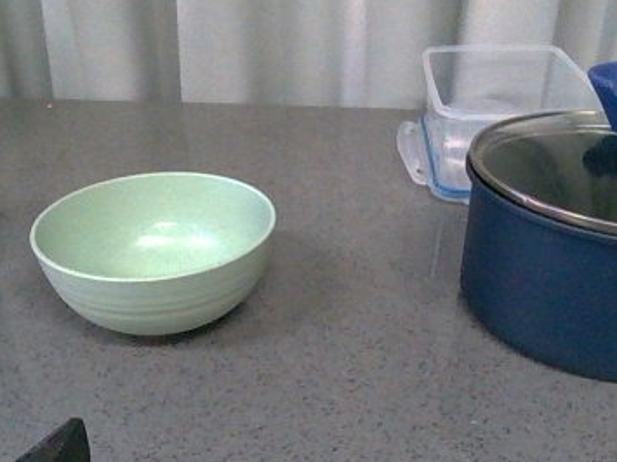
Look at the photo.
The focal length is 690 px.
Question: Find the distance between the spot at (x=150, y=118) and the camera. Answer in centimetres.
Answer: Looks like 74.6 centimetres.

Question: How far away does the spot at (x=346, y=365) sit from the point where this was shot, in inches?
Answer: The depth is 14.4 inches.

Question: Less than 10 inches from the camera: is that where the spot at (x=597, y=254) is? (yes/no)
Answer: No

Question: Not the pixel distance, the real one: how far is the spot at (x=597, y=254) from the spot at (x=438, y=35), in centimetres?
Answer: ~48.9 centimetres

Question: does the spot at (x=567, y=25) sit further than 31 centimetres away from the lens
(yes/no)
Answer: Yes

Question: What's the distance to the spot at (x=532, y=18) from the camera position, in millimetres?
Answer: 715 millimetres or so.

